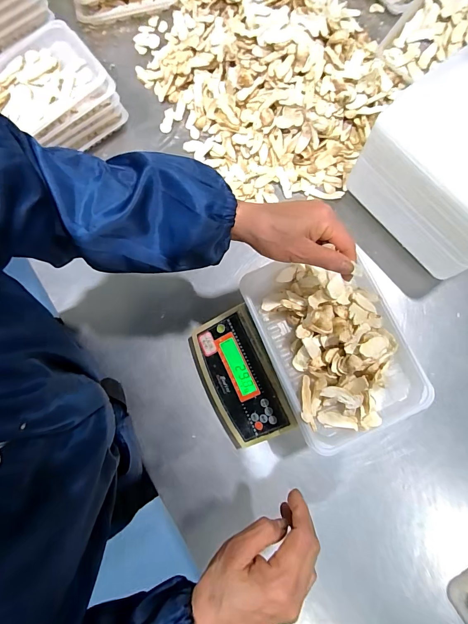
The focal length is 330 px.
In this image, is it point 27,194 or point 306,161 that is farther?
point 306,161

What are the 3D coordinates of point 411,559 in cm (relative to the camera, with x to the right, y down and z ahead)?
(25.4, 35.5, 47.2)

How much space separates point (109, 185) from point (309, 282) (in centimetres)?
25.2

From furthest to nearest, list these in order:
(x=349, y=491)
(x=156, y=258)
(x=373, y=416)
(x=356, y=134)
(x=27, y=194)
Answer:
(x=356, y=134) > (x=349, y=491) > (x=373, y=416) > (x=156, y=258) > (x=27, y=194)

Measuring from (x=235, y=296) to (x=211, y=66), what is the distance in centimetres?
42.7

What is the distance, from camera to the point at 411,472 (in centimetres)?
49.4

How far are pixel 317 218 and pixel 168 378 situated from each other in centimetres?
35.2

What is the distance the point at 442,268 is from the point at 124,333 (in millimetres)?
518

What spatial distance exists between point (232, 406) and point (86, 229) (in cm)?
31.2

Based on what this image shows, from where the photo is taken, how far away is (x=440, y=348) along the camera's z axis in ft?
1.749

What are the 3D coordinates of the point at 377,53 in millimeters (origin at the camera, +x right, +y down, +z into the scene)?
(265, -479, 609)

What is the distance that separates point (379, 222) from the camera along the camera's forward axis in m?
0.560

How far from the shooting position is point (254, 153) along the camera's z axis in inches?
22.87

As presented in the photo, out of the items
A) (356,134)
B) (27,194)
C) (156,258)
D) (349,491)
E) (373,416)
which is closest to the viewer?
(27,194)

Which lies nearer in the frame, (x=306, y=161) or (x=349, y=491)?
(x=349, y=491)

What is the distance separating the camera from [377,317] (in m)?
0.419

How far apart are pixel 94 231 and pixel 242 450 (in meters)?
0.383

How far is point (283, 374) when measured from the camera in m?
0.410

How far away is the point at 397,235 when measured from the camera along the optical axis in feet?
1.784

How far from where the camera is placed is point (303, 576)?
0.265m

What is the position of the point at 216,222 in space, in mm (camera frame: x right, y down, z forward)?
(-16, -78, 290)

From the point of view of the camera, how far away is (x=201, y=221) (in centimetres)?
28.9

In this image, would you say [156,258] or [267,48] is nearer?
[156,258]
